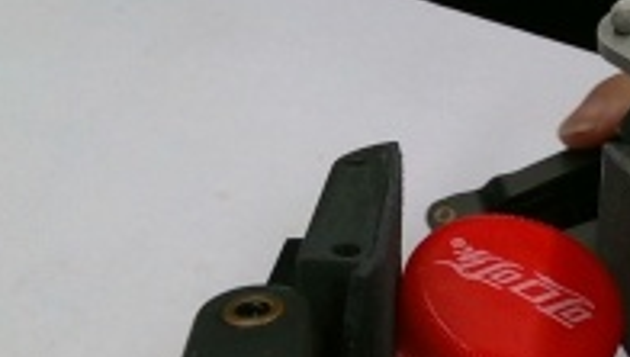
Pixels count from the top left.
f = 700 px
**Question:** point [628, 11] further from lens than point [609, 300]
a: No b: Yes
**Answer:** b

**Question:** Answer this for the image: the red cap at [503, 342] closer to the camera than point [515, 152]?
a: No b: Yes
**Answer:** b

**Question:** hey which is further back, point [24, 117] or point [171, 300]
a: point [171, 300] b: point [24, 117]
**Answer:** b

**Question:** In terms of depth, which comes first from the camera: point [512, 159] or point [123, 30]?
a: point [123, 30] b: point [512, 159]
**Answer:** b

